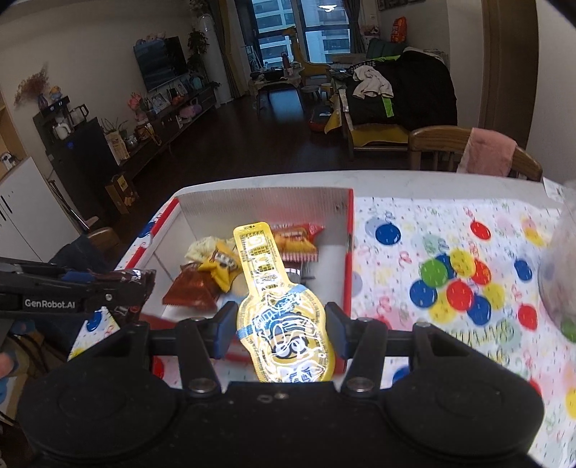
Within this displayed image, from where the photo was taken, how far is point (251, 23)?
353.6cm

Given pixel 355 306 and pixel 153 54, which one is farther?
pixel 153 54

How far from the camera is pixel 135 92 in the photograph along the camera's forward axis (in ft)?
8.314

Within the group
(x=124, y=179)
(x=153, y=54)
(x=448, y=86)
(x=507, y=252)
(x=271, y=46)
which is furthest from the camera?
(x=271, y=46)

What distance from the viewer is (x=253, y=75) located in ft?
10.452

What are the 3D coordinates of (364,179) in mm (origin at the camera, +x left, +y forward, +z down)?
(-171, 535, -138)

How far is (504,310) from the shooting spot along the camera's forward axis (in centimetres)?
27.0

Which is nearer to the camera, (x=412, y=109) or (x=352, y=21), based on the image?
(x=412, y=109)

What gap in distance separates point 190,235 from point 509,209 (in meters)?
0.604

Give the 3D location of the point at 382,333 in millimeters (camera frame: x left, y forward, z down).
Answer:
(-35, 86, 31)

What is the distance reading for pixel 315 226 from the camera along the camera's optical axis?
0.368 metres

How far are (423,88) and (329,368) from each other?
1918 mm

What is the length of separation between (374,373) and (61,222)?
2240mm

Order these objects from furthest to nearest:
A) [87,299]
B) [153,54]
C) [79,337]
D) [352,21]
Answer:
[352,21]
[153,54]
[79,337]
[87,299]

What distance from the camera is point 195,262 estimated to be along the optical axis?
38.6 cm

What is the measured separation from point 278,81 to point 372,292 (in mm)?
3197

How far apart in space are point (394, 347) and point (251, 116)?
12.046ft

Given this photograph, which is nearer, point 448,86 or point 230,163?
point 448,86

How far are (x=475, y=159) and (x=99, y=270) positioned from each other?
108.8 cm

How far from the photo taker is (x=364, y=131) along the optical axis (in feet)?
5.821

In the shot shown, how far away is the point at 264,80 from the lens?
2887 mm

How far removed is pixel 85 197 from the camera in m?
1.848

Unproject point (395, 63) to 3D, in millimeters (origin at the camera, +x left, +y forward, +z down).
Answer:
(-783, 1422, -1262)
